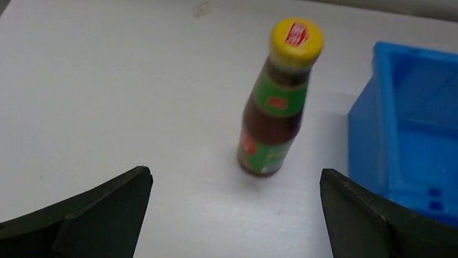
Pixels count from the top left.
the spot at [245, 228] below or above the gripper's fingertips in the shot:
below
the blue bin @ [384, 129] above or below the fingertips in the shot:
above
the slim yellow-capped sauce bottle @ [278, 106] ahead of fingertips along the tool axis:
3.1 inches
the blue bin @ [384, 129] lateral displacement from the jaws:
right by 4.8 inches
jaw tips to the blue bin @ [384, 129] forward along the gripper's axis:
3.4 inches
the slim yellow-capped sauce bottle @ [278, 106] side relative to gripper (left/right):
right
